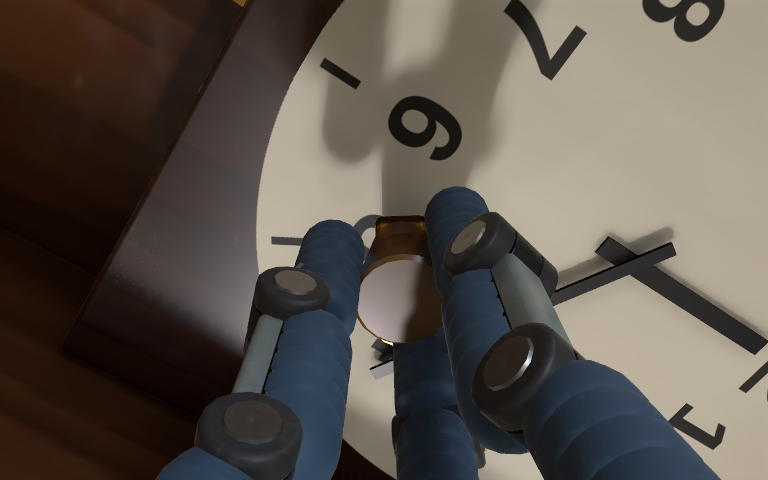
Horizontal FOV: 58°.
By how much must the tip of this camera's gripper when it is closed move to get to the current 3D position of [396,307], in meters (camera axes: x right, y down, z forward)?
(-0.002, 0.005, -0.006)

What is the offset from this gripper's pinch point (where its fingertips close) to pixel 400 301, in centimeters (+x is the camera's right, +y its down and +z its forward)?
(-0.1, 0.3, -0.7)

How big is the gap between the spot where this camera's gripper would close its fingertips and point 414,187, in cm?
4.1

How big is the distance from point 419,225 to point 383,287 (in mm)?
32

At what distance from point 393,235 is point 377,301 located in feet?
0.06

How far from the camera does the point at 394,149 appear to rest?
0.19 metres

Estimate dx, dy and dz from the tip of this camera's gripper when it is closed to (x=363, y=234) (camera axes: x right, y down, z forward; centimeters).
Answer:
(-1.1, -1.2, 3.7)

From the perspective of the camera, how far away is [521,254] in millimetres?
128

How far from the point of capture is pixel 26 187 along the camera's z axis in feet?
0.82

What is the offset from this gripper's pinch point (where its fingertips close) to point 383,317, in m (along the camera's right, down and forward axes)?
(-0.005, 0.007, -0.005)

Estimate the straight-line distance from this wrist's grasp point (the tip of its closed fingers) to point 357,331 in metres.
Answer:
0.06

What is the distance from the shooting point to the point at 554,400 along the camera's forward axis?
83 mm

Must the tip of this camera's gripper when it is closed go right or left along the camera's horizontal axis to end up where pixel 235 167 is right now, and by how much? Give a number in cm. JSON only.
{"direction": "left", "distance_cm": 4.7}

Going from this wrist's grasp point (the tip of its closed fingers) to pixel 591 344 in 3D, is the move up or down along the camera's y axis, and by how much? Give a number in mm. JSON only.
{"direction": "down", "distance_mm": 22}

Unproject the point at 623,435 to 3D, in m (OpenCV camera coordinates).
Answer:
(0.025, 0.020, 0.072)

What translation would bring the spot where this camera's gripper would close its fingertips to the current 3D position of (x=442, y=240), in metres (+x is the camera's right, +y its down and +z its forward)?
(0.007, -0.011, -0.022)

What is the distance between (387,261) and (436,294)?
14 mm

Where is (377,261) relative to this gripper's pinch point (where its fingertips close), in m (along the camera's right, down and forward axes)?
(-0.007, -0.006, -0.010)

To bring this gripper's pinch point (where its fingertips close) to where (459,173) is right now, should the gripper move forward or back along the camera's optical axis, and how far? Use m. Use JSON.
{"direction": "forward", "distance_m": 0.029}

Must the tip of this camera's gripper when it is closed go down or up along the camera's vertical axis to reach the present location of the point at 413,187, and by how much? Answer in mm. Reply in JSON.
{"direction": "up", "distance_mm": 26}
